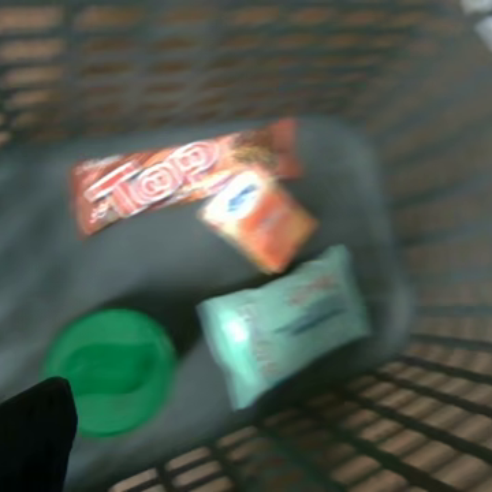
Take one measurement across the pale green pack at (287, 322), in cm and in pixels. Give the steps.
Real span: about 7.1 cm
Opposite edges: (270, 283), (306, 367)
Span in the image = sqrt((306 - 270)^2 + (367 - 283)^2) = 91 px
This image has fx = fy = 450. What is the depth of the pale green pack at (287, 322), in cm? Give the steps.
Depth = focal length * real span / span in the image = 450 * 7.1 / 91 = 35.1 cm
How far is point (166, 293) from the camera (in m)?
0.33
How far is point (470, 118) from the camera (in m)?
0.32
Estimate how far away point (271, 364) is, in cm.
32.7
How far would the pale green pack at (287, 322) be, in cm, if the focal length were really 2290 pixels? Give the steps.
Depth = focal length * real span / span in the image = 2290 * 7.1 / 91 = 178.7 cm
